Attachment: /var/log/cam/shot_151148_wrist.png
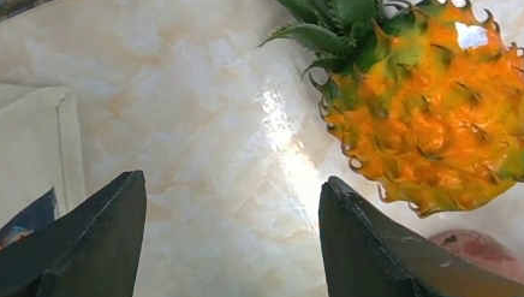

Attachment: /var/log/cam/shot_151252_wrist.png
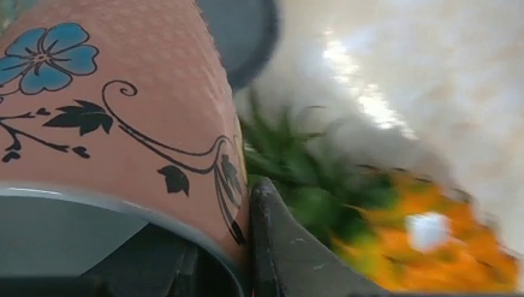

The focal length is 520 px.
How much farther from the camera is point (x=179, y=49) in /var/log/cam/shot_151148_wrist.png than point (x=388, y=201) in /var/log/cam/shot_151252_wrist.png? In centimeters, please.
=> 4.6 cm.
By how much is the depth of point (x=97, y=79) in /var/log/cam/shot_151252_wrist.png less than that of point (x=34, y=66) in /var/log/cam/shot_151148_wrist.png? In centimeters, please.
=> 20.7 cm.
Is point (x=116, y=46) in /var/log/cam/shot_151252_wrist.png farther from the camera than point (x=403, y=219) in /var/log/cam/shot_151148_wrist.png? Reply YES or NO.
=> NO.
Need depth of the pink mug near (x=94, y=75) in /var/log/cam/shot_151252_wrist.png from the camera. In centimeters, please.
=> Around 10.5 cm.
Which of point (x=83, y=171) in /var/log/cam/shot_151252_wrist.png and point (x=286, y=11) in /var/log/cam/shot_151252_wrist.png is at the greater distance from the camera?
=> Point (x=286, y=11) in /var/log/cam/shot_151252_wrist.png.
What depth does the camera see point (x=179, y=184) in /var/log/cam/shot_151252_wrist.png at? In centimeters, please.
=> Around 9.7 cm.
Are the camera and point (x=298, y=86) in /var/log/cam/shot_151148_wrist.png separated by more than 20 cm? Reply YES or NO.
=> YES.
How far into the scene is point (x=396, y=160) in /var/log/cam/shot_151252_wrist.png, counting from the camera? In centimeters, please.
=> Around 33.2 cm.
